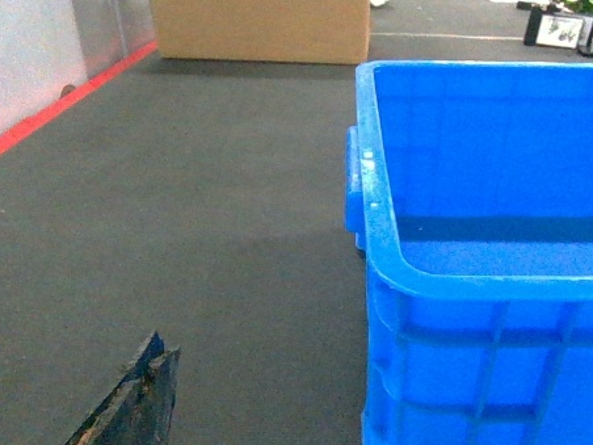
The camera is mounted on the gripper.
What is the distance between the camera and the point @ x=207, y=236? 0.554 m
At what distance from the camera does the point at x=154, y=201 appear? 0.630 m
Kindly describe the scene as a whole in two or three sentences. A bright blue plastic bin stands on the right side of a dark grey surface, and a brown box-like object is at the back. A red strip runs along the left edge of the surface beside a pale, translucent-looking panel. A dark, shiny object protrudes into view at the lower left.
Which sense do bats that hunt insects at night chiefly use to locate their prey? They chiefly use hearing, by means of echolocation.
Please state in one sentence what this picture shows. The picture shows an open, empty-looking blue plastic container on a dark grey surface, with a brown cardboard-coloured object behind it.
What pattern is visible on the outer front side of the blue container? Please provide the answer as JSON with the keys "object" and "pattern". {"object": "blue container", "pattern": "grid of raised ribs"}
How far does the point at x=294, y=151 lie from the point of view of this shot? 0.751 m
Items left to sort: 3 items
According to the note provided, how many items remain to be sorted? 3 items
